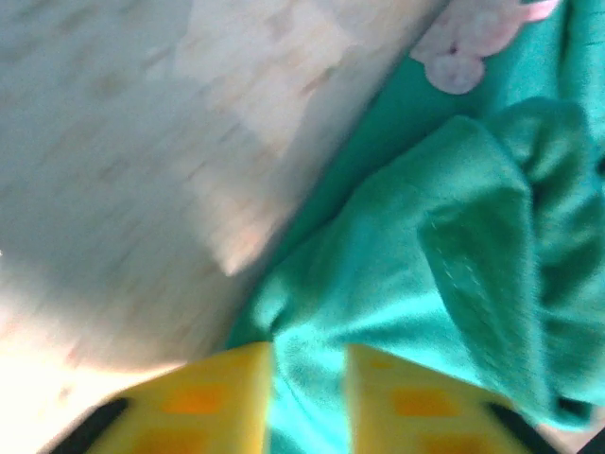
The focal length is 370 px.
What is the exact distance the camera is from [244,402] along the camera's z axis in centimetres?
6.4

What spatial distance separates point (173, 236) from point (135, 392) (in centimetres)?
2.9

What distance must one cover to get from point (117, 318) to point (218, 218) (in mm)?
30

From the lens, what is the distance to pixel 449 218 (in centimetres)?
8.3

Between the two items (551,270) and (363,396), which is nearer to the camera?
(363,396)

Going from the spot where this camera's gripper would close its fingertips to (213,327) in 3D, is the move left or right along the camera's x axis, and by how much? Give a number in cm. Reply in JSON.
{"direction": "left", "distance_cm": 2.3}

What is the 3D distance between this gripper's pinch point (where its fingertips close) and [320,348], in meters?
0.005

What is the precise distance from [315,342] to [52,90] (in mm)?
74

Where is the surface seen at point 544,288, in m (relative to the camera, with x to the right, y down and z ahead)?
(0.064, 0.016, 0.095)

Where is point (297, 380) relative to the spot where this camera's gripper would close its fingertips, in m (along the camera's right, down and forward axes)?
(-0.003, 0.007, 0.005)

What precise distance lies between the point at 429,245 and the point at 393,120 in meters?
0.03

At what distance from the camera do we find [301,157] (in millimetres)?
74

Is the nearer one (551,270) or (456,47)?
(456,47)

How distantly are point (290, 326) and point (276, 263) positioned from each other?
0.02 metres

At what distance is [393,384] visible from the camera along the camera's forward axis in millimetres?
69

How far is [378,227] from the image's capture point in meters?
0.08

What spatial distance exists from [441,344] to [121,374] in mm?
82

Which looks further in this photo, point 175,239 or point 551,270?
point 551,270

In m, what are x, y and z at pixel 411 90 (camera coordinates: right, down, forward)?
(0.022, -0.027, 0.073)

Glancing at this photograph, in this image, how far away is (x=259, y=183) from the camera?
0.07 m

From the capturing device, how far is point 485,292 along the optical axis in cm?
8.8

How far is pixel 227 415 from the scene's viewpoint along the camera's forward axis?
59 millimetres

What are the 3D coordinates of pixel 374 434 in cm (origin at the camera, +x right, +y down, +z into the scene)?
(1.2, 3.4, 6.0)

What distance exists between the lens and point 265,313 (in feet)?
0.28
